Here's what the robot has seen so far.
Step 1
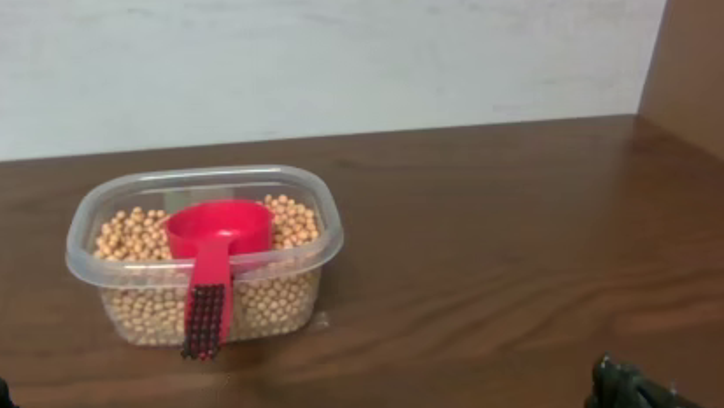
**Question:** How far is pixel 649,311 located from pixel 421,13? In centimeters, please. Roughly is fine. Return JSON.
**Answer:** {"answer_cm": 37}

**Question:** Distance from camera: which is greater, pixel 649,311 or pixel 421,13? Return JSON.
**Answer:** {"answer": "pixel 421,13"}

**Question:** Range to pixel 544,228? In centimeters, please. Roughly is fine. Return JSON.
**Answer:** {"answer_cm": 48}

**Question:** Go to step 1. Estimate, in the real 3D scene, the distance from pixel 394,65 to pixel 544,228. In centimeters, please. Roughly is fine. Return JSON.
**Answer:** {"answer_cm": 25}

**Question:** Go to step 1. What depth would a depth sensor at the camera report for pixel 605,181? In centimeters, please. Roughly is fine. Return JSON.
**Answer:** {"answer_cm": 57}

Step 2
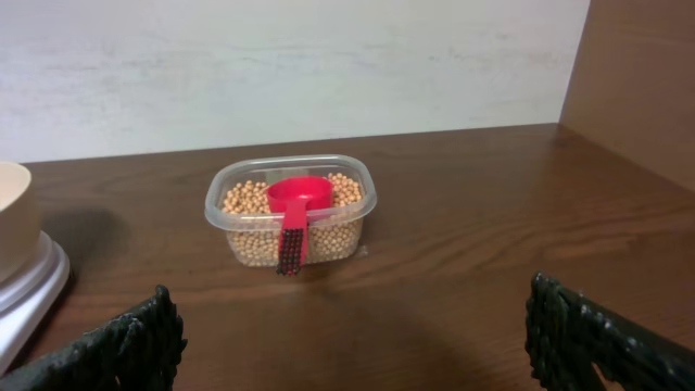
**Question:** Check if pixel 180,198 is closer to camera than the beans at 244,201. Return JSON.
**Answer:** {"answer": false}

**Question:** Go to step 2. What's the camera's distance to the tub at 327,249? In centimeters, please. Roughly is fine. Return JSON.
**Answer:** {"answer_cm": 34}

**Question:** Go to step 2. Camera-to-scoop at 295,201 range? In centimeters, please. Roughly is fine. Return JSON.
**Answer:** {"answer_cm": 31}

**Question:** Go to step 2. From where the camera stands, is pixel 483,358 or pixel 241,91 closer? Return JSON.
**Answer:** {"answer": "pixel 483,358"}

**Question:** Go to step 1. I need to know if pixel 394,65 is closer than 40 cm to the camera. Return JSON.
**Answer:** {"answer": false}

